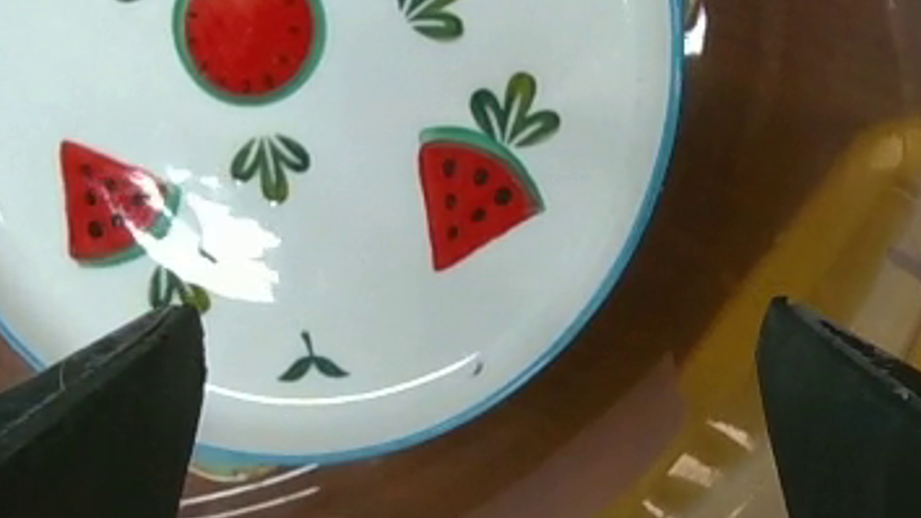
> Straight-line distance, gripper fingertips to the watermelon plate located at <287, 29>? Report lengths in cm. Return JSON.
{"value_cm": 13.6}
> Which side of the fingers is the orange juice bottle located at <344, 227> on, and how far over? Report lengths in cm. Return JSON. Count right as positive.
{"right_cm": null}
